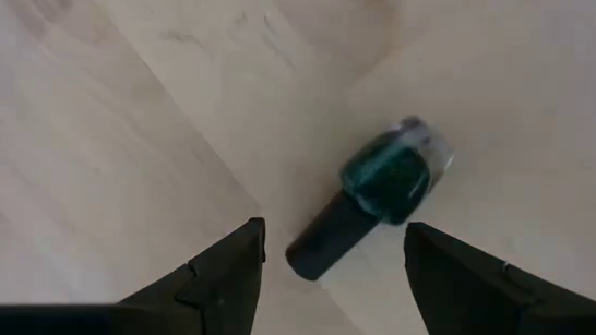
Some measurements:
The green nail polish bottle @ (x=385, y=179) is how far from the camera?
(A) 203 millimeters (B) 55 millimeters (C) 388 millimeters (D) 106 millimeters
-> (D)
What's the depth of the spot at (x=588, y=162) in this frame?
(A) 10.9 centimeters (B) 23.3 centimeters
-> (A)
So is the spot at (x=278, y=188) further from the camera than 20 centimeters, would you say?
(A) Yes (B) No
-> (B)
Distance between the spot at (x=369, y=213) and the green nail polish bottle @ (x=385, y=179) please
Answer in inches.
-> 0.5 inches.
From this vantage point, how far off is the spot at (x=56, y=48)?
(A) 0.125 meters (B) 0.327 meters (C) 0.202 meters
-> (A)
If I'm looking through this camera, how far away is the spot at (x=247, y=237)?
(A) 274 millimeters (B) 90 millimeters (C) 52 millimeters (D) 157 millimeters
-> (B)
